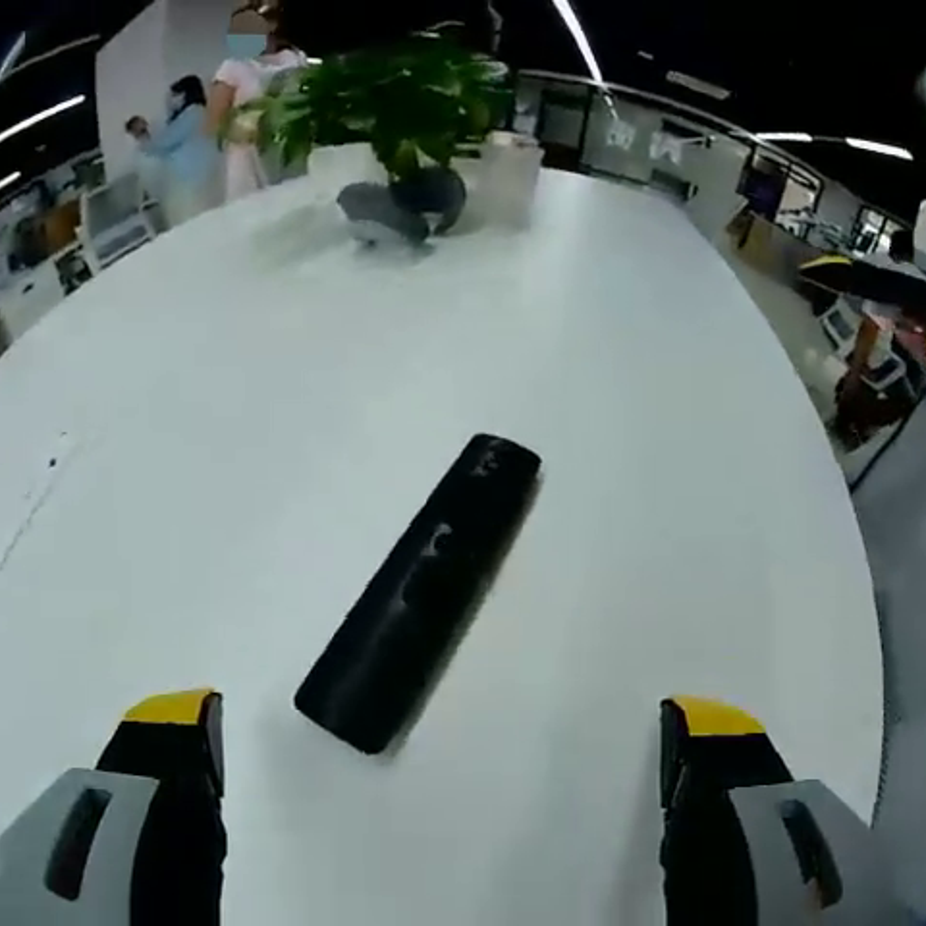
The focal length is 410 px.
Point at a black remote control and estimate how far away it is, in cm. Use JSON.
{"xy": [377, 666], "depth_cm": 13.3}
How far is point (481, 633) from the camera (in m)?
0.157
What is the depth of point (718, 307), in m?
0.375
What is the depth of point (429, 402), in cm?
23.6
